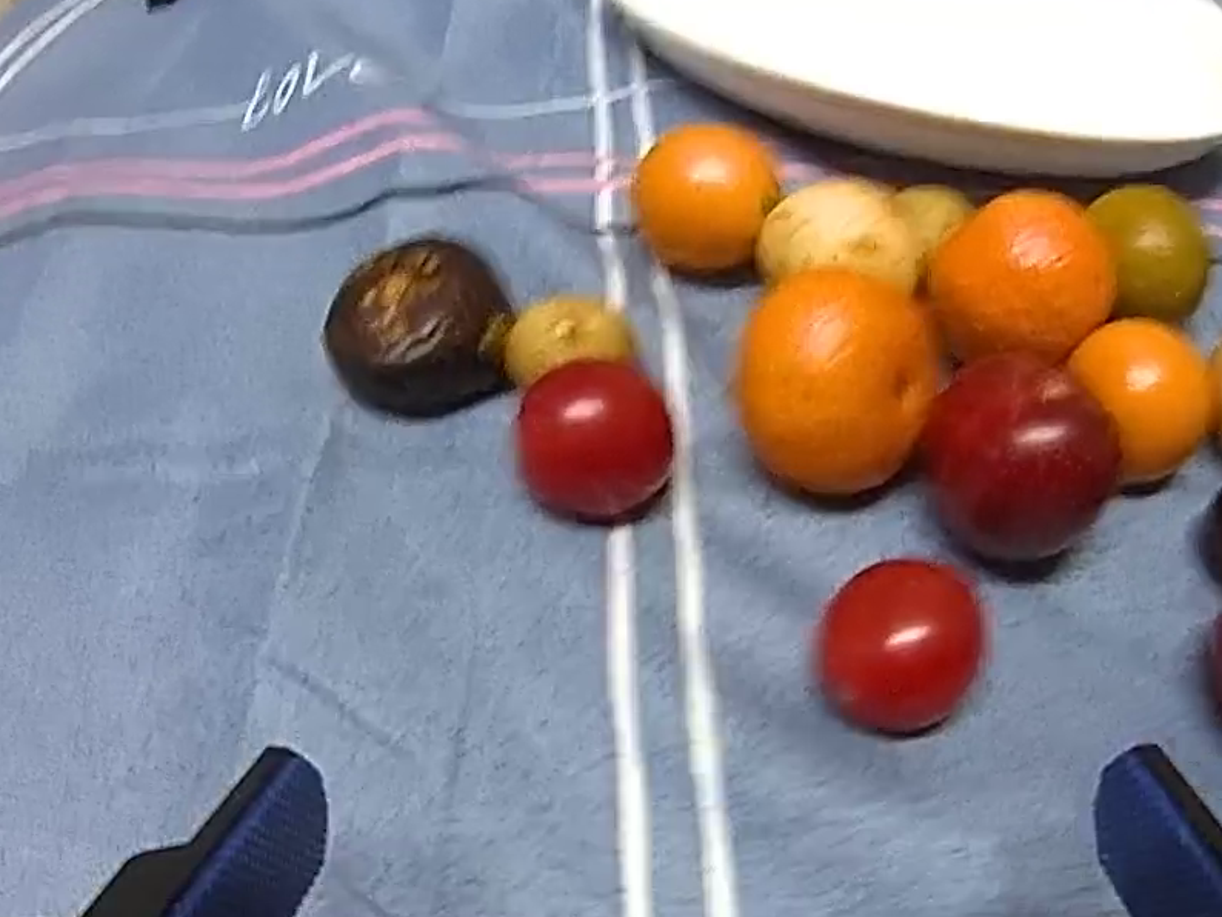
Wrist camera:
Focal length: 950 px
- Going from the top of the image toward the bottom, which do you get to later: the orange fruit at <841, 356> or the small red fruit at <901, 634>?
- The small red fruit.
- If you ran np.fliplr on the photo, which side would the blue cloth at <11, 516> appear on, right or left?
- Right.
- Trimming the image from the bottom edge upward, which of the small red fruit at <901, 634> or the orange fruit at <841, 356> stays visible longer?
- The orange fruit.
